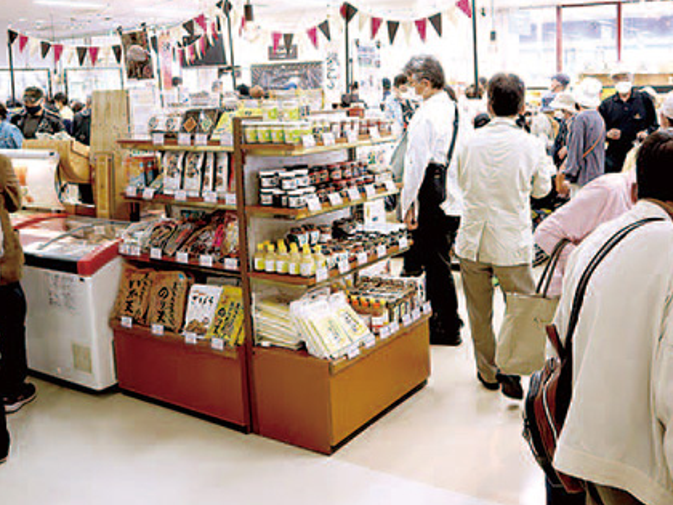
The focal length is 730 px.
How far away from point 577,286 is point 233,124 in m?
2.30

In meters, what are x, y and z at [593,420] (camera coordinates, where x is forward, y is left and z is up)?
(1.63, -0.58, -0.38)

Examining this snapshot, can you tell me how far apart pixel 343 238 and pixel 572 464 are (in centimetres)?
247

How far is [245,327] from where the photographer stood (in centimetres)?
376

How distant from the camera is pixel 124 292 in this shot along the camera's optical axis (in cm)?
431

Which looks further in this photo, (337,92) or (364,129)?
(337,92)

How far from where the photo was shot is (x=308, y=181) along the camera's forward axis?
3.66 metres

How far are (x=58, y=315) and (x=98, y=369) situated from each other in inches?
17.1

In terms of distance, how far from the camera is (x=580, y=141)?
21.6 ft

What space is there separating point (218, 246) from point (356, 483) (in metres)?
1.44

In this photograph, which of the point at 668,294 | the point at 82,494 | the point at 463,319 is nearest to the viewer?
the point at 668,294

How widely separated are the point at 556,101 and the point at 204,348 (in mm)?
5169

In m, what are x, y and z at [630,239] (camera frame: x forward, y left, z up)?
(1.56, -0.64, 0.03)

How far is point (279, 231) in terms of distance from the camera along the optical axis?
3932 mm

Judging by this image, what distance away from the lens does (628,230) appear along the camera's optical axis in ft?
5.25

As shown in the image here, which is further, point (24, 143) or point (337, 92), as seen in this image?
point (337, 92)

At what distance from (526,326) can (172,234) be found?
215cm

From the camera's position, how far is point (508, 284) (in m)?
3.91

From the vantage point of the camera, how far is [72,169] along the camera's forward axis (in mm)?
4947

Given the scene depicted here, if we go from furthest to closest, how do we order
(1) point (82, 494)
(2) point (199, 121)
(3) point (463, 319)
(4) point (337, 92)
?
(4) point (337, 92) > (3) point (463, 319) > (2) point (199, 121) > (1) point (82, 494)

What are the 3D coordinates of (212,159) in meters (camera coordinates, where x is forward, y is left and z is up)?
(3.96, 0.67, 0.51)

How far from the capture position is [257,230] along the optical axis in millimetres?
3786

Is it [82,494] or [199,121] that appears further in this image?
[199,121]
